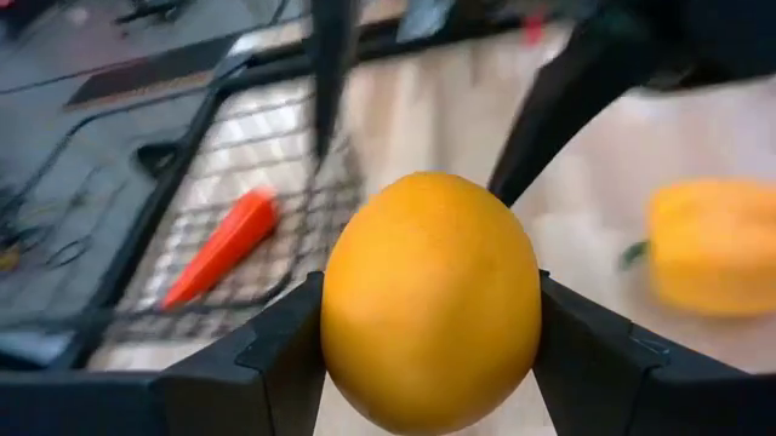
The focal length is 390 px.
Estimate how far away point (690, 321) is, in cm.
24.5
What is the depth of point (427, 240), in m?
0.08
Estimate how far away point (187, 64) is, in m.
2.86
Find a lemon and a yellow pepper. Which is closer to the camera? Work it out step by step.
Lemon: pixel (432, 310), depth: about 7.7 cm
Yellow pepper: pixel (712, 216), depth: about 21.6 cm
Comparison: 7.7 < 21.6
Answer: lemon
